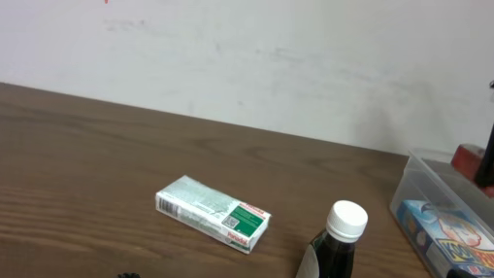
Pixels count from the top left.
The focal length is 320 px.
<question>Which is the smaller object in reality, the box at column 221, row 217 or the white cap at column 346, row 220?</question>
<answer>the white cap</answer>
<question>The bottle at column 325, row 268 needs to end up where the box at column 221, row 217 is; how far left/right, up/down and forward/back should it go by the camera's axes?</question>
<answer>10.1cm to the left, 3.3cm up, 7.4cm forward</answer>
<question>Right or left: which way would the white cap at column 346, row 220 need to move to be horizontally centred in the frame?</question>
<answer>left</answer>
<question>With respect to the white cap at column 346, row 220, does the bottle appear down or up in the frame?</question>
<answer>down</answer>
